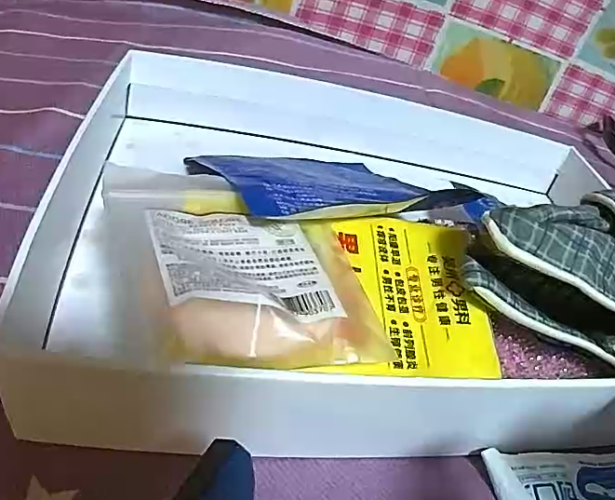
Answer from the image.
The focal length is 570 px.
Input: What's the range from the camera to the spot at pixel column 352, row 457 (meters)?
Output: 0.161
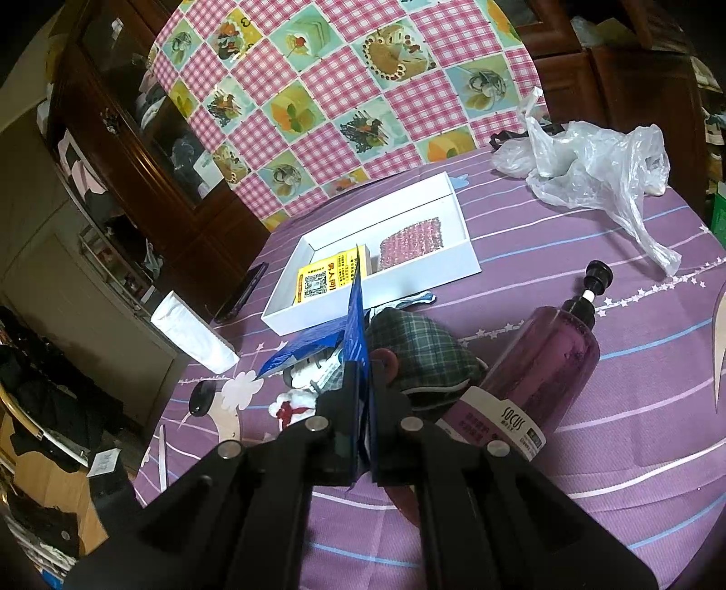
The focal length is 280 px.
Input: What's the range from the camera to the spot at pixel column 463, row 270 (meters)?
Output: 0.249
